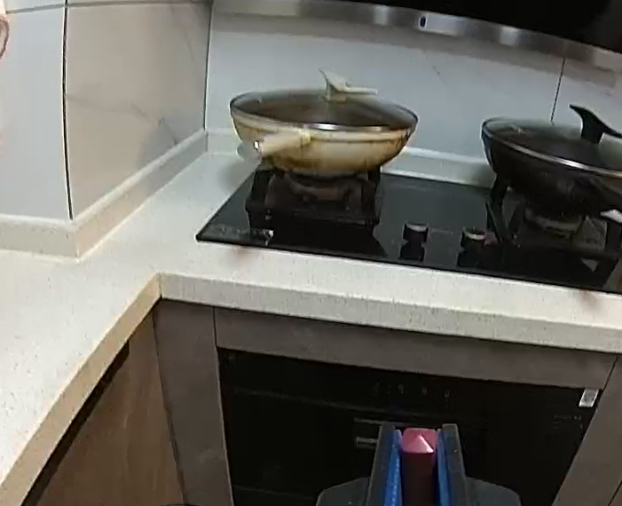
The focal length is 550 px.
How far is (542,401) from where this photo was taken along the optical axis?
0.76 metres

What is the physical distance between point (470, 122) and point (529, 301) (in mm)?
575

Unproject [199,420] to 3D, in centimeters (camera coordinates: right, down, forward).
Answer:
(-19.5, 27.4, 87.5)

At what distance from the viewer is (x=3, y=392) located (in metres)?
0.49

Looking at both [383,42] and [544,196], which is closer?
[544,196]

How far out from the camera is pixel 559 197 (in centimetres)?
82.4

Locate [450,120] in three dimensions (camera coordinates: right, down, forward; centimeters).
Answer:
(30.4, -30.2, 117.4)

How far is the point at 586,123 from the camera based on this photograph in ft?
2.72

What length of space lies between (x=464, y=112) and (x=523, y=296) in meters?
0.57

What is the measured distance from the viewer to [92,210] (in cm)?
79.7

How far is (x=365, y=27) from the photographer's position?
112.0cm

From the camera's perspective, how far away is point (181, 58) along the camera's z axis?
1055mm

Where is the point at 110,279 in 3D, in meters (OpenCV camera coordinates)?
(-0.278, 0.031, 0.717)

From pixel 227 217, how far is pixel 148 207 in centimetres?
16.6

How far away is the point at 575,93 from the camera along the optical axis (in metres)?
1.09

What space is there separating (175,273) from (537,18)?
0.84 meters

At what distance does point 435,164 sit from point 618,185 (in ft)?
1.59

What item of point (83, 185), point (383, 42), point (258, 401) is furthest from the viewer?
point (383, 42)

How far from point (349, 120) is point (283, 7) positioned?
0.42 m

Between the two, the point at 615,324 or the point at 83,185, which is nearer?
the point at 615,324

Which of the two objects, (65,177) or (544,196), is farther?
(544,196)

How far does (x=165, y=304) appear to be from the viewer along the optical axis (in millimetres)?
774

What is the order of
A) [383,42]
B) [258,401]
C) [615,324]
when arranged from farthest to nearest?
[383,42], [258,401], [615,324]
